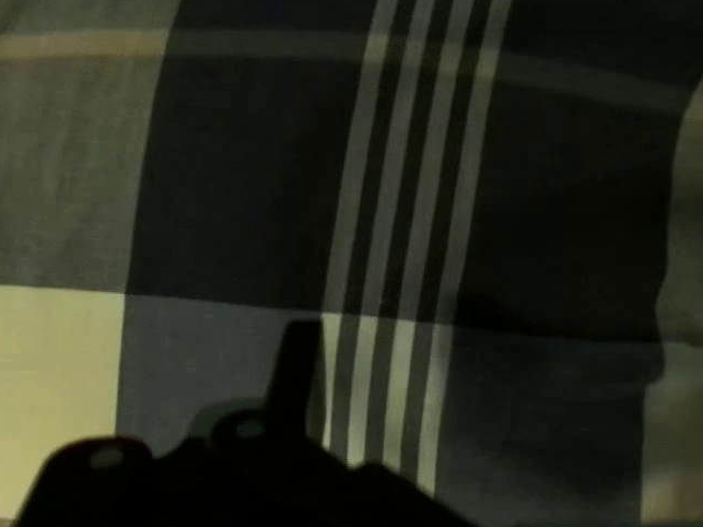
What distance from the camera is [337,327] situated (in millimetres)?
227

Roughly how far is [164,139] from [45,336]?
7.0cm

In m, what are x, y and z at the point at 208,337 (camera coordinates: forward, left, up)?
(0.236, 0.041, -0.021)

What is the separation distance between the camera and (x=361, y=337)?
0.226 m

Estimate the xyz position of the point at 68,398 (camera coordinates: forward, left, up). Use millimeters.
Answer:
(249, 86, -41)

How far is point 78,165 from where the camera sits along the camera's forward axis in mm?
249

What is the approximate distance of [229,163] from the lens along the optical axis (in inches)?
9.29

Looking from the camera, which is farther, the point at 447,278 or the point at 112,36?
the point at 112,36

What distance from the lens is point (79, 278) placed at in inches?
9.69

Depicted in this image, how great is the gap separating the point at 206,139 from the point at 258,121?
17 mm

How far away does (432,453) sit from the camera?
0.759 feet

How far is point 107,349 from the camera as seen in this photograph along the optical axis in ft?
0.803

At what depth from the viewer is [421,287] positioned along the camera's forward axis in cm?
22.3

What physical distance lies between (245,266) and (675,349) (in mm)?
126

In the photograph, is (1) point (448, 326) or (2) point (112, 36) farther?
(2) point (112, 36)

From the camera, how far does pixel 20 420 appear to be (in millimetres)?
253

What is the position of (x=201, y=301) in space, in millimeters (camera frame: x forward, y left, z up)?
(235, 43, -11)

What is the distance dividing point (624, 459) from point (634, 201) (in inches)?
2.94

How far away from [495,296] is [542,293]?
0.013 m

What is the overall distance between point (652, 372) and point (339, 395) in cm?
9.0
